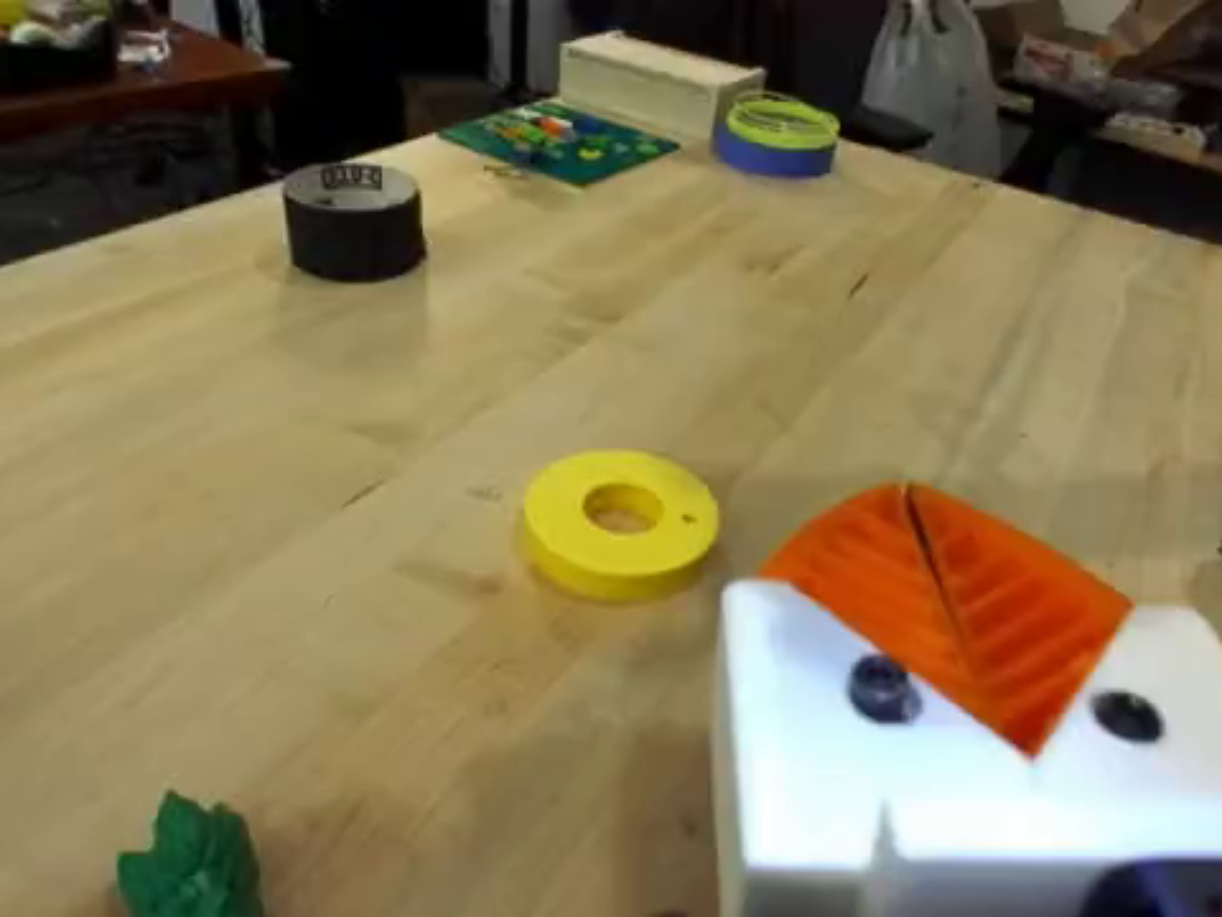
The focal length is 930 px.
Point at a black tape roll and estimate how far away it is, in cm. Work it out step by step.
Pixel: (350, 220)
Edges: (286, 227), (420, 216)
Apparent size = sqrt((420 - 286)**2 + (227 - 216)**2) = 134 px
Actual size ~ 8.3 cm
Depth = focal length * actual size / apparent size = 930 * 8.3 / 134 = 57.6 cm
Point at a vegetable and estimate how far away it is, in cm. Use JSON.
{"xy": [192, 854], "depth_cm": 26.1}
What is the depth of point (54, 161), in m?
2.895
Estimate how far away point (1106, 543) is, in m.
0.475
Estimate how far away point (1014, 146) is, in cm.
185.0
